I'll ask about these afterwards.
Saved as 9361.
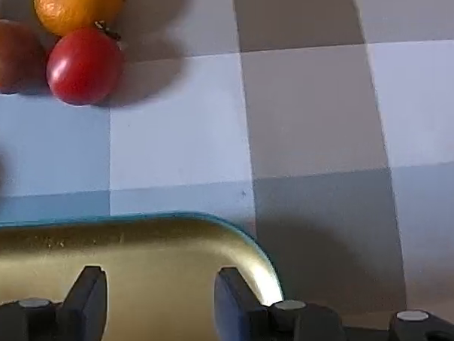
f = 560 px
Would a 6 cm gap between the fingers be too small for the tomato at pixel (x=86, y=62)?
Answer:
no
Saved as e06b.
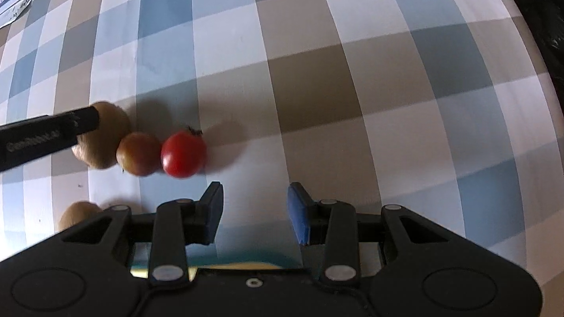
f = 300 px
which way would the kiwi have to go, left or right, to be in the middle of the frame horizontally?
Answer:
right
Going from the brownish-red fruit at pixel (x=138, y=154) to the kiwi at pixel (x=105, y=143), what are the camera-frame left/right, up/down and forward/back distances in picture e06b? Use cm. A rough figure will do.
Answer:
left: 3, then up: 1, then forward: 1
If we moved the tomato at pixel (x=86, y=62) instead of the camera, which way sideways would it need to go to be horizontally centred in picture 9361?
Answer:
right
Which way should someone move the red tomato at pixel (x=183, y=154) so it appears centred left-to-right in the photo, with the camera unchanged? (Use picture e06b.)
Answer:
right
